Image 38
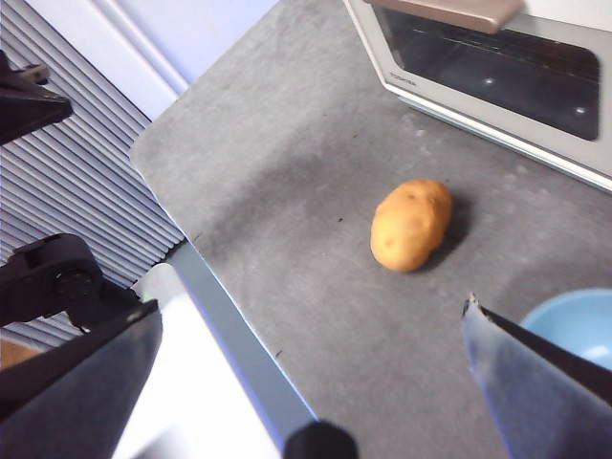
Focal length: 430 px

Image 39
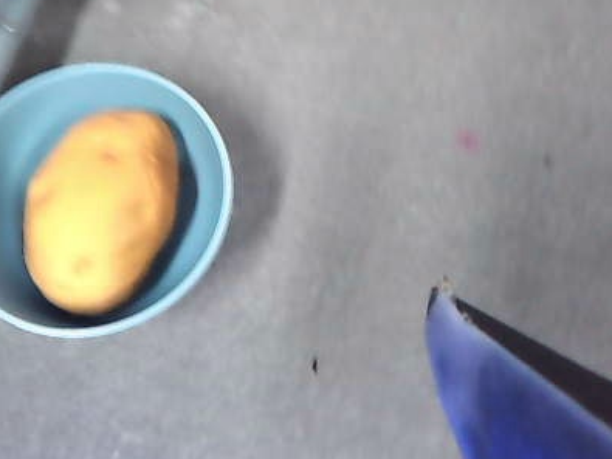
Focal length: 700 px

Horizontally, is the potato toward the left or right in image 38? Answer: right
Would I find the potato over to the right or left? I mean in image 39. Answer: left
